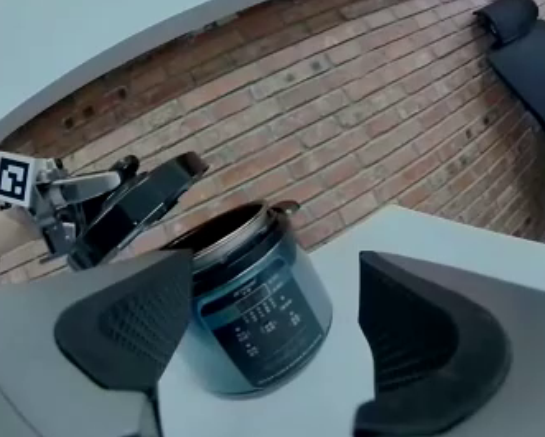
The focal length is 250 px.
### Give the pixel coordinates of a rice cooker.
(259,312)

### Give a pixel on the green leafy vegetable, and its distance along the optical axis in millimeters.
I'd need a view that shows the green leafy vegetable, and this one doesn't.

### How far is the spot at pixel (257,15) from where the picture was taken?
About 539mm from the camera.

